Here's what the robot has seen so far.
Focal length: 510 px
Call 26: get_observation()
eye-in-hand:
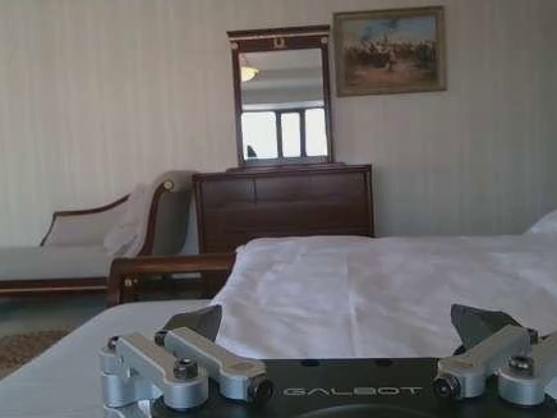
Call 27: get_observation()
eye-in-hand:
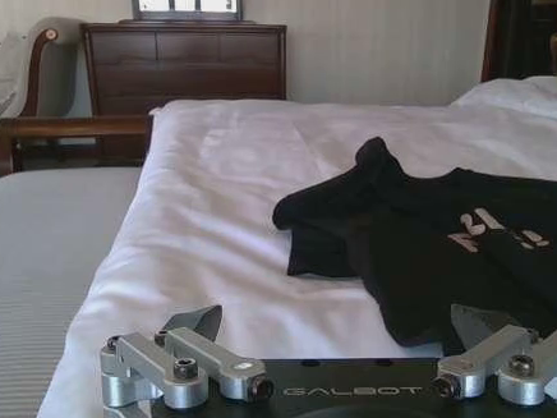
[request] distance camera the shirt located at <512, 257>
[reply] about 1.6 feet
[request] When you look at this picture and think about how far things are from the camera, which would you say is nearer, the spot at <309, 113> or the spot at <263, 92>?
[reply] the spot at <309, 113>
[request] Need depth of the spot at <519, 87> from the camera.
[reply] about 5.4 feet
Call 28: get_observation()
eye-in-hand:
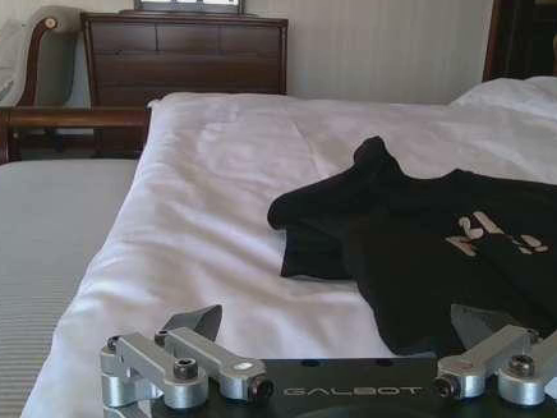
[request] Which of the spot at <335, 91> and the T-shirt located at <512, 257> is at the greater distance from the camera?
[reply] the spot at <335, 91>
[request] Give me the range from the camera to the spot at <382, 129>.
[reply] about 3.7 feet
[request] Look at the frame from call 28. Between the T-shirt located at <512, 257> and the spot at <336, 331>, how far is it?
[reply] about 0.7 feet
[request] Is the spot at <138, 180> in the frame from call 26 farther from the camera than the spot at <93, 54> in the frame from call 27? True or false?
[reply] true
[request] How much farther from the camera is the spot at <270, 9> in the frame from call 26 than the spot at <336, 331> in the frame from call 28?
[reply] 10.6 feet
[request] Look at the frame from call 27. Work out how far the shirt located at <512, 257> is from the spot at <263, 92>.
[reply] about 8.9 feet
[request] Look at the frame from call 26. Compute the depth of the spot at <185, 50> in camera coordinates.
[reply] about 12.1 feet
